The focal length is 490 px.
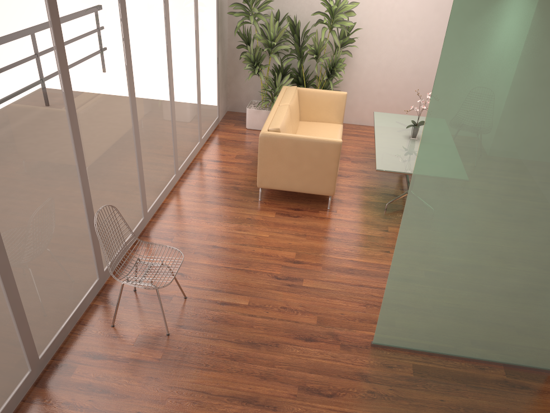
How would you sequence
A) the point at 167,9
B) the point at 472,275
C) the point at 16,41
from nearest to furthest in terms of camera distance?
the point at 16,41, the point at 472,275, the point at 167,9

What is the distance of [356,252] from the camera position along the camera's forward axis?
482 centimetres

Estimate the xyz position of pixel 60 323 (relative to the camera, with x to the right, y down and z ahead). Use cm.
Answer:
(-155, 84, 348)

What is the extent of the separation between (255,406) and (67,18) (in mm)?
2781

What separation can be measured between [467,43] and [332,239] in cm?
267

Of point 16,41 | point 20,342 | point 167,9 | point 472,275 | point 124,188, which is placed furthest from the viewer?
point 167,9

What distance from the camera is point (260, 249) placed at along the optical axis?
4.77 metres

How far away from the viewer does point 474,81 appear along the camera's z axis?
107 inches

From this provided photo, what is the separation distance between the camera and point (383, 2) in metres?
7.14

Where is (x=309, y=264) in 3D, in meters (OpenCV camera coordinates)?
(0.33, 0.55, 4.59)

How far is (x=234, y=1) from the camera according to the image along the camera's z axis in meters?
7.42

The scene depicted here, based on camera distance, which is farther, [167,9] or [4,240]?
[167,9]

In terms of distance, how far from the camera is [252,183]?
19.6 ft

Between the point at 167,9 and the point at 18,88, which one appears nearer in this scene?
the point at 18,88

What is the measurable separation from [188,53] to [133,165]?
1.89 meters

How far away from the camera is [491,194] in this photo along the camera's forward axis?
3.00 m

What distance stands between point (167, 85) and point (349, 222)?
7.81ft

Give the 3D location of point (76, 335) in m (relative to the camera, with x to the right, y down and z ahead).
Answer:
(-1.50, 0.97, 3.62)

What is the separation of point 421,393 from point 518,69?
6.95ft

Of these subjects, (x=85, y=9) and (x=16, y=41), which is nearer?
(x=16, y=41)

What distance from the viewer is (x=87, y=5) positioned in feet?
11.5

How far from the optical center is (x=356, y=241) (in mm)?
4990

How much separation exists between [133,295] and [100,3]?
222 cm
